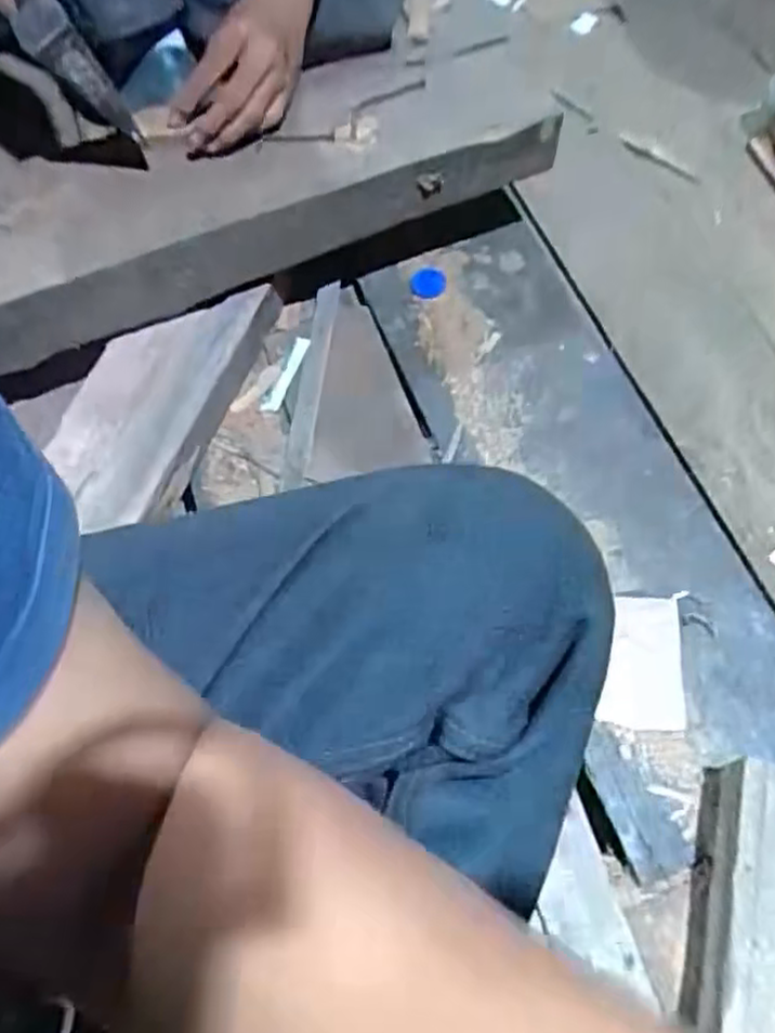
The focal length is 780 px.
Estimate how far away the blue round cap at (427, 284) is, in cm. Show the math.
Edges: (409, 284), (446, 284)
True size ~ 3.7 cm
Apparent size = 446 - 409 = 37 px
Distance from the camera = focal length * true size / apparent size = 780 * 3.7 / 37 = 78.0 cm
